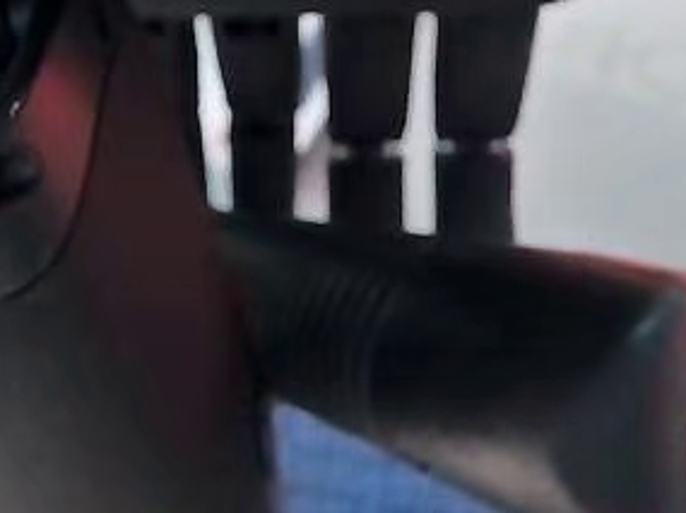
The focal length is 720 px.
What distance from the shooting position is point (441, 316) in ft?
0.273

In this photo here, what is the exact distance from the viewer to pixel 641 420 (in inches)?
2.88

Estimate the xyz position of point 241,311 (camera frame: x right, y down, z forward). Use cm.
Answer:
(-1.2, 0.7, 8.6)

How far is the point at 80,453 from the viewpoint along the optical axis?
0.064 metres

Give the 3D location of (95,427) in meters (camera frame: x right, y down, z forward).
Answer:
(-0.022, 0.015, 0.063)

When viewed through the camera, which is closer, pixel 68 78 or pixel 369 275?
pixel 68 78

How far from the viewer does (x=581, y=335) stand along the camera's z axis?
2.97 inches

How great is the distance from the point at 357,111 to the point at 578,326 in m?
0.065

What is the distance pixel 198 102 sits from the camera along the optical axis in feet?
0.392

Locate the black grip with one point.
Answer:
[518, 352]

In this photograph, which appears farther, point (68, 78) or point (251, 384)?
point (251, 384)

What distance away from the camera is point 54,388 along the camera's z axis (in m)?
0.060

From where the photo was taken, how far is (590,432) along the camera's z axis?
7.3cm

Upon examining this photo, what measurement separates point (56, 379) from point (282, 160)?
84 mm

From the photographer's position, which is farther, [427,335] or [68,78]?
[427,335]

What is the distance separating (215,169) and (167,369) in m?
0.078

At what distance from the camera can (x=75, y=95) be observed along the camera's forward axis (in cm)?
5.6
